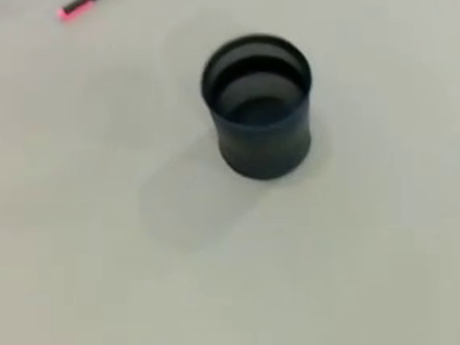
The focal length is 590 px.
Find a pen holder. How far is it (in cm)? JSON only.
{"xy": [256, 82], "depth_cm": 47.2}
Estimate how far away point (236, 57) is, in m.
0.445
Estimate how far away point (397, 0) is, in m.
0.551
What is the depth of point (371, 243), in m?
0.486
